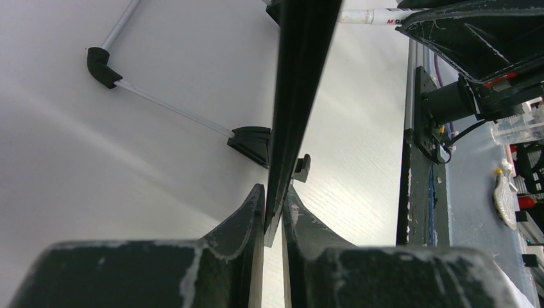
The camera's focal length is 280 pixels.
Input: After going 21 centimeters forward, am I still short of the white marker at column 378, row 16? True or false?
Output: false
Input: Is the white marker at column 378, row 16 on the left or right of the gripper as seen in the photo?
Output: right
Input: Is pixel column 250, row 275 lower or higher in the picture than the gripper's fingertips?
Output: lower
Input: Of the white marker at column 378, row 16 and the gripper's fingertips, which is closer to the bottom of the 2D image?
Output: the gripper's fingertips
